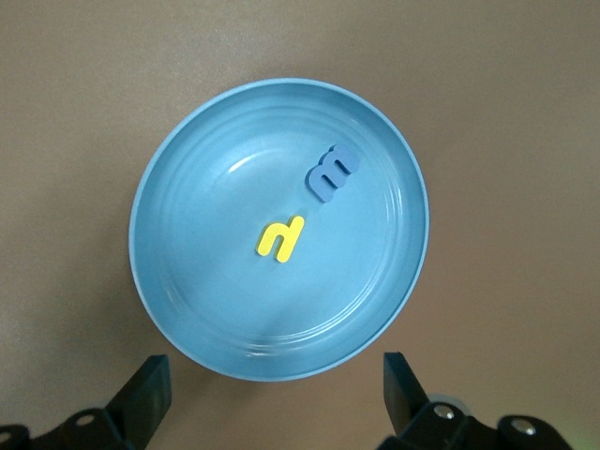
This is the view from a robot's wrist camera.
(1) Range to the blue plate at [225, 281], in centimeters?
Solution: 24.3 centimeters
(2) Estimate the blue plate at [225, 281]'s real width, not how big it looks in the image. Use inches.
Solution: 7.6 inches
